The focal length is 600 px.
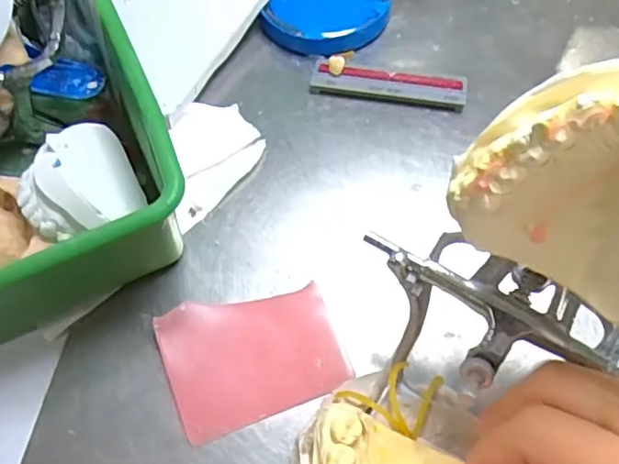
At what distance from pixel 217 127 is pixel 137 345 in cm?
11.9

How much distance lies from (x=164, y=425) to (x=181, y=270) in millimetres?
71

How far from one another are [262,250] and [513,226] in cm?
14.7

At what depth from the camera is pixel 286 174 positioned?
0.306 meters

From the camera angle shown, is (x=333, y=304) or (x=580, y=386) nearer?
(x=580, y=386)

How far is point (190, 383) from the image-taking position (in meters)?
0.255

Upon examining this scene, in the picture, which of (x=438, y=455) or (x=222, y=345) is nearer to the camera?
(x=438, y=455)

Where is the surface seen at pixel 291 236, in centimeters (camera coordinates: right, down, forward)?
(-0.9, 0.2, 28.9)

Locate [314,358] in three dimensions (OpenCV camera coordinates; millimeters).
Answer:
(2, 54, 257)

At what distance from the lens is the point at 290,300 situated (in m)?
0.270

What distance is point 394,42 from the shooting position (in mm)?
346

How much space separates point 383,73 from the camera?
12.84 inches

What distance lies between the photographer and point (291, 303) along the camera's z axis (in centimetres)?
26.9

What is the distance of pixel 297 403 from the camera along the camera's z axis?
25.1 cm

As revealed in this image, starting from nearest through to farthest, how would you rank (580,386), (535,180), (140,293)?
1. (535,180)
2. (580,386)
3. (140,293)

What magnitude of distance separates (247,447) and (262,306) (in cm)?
5.9

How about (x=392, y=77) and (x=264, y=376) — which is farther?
(x=392, y=77)

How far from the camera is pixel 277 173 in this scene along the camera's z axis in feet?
1.004

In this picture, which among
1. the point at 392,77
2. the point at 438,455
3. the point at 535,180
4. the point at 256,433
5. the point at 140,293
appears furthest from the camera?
the point at 392,77

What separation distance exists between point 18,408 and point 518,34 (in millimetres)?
321

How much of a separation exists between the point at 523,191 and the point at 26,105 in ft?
0.754

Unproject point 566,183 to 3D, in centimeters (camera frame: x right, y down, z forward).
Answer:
(6.4, -1.2, 15.0)

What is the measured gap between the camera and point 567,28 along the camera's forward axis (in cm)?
34.8
